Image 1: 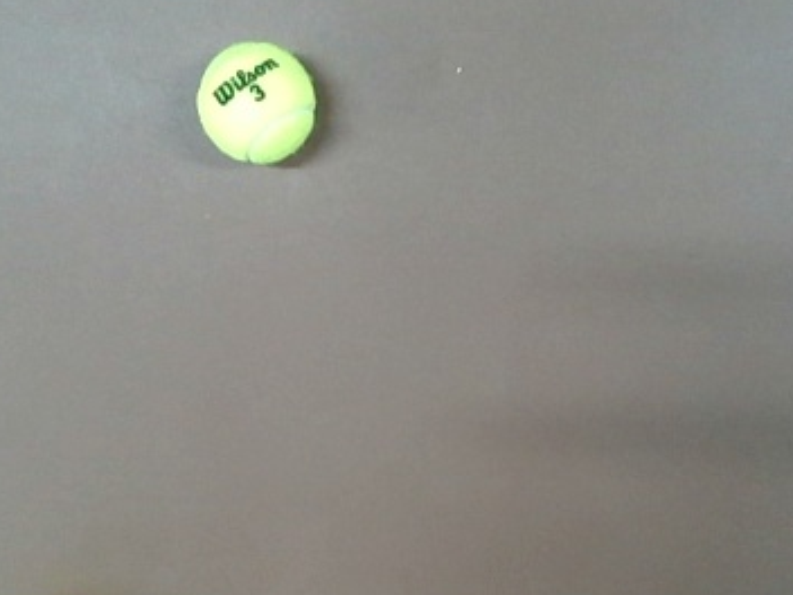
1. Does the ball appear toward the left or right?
left
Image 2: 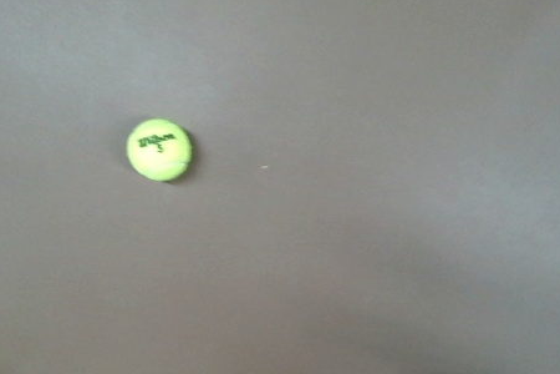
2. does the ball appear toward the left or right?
left
